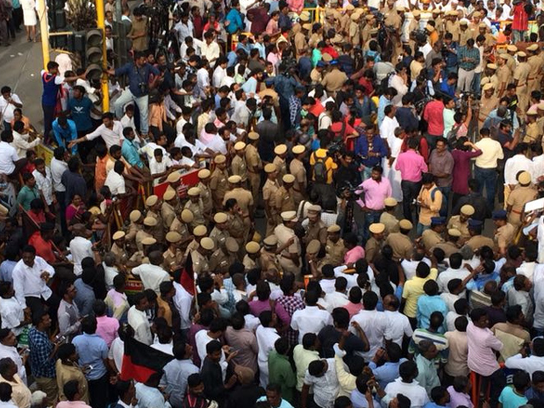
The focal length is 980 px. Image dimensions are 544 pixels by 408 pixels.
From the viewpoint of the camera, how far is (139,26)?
17223mm

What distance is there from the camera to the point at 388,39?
1742 centimetres

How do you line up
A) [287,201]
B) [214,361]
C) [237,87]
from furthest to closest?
1. [237,87]
2. [287,201]
3. [214,361]

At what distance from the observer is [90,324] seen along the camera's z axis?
8.63 meters

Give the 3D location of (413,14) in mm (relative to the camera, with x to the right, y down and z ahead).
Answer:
(2599, -3480, 17923)

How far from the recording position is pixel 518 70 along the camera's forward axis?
50.2 feet

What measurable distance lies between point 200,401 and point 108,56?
9484mm

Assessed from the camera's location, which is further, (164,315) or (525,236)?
(525,236)

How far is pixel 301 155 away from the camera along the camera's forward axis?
12730 millimetres

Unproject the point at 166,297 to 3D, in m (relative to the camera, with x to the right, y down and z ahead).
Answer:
(-1.01, 0.90, 9.34)

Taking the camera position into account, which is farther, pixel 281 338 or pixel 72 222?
pixel 72 222

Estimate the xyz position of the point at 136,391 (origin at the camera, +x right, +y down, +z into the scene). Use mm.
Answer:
(-1116, 1543, 8061)

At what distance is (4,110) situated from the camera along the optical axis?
14.0 meters

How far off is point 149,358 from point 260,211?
542 cm

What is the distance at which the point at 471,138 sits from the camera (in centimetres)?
1532

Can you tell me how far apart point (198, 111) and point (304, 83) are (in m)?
1.91

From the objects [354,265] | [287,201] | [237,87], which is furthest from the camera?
[237,87]

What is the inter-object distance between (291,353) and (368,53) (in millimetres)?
8640

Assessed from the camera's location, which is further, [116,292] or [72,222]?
[72,222]

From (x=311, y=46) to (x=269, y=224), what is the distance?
516 centimetres

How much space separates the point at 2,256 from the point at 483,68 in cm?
886

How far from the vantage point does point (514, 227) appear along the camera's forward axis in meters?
11.2

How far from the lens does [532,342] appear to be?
8.61 meters
